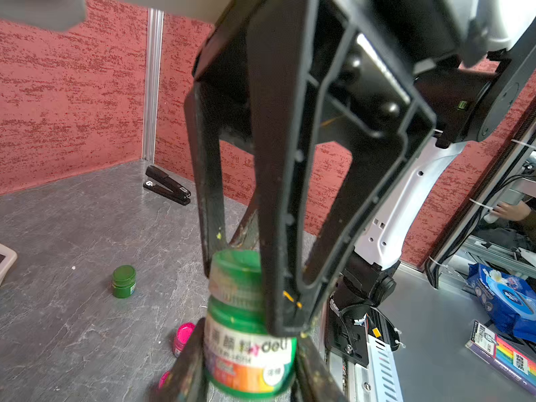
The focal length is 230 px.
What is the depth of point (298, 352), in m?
0.071
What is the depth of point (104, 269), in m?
0.404
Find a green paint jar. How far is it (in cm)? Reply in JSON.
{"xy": [124, 275], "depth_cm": 36.2}
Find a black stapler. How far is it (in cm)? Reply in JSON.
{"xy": [175, 193], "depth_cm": 64.8}
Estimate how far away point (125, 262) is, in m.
0.429
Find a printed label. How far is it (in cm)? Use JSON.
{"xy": [249, 360], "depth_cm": 6.5}
